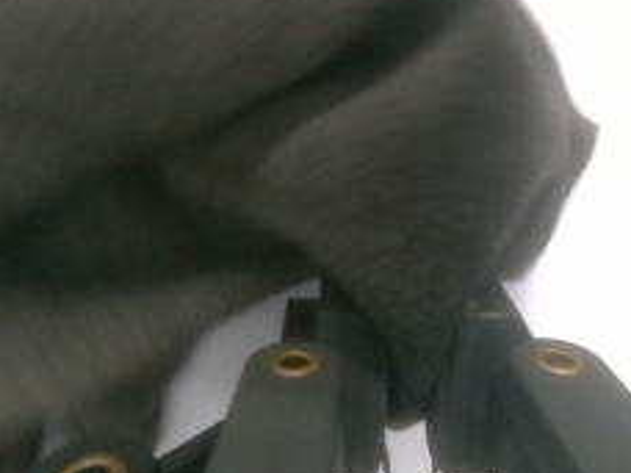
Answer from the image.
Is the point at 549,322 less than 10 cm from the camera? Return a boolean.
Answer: False
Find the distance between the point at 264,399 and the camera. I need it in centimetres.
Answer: Roughly 6.7 cm
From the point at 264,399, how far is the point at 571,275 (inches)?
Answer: Roughly 6.2 in
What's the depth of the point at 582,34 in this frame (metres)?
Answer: Roughly 0.244 m
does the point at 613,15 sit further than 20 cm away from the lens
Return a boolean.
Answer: True
